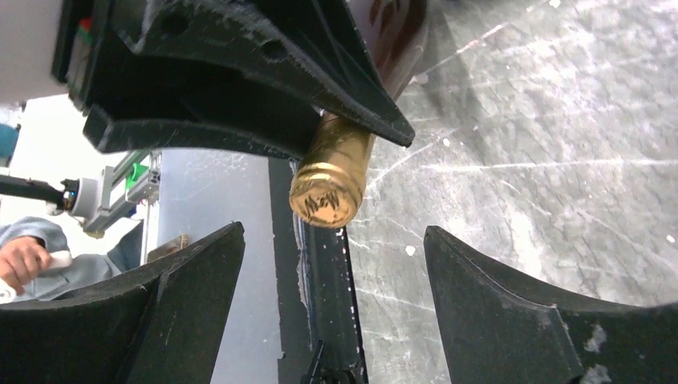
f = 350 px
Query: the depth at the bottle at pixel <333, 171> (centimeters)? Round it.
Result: 13 centimetres
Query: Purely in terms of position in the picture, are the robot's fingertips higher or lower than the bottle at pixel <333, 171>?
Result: lower
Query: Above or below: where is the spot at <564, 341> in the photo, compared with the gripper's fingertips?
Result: below
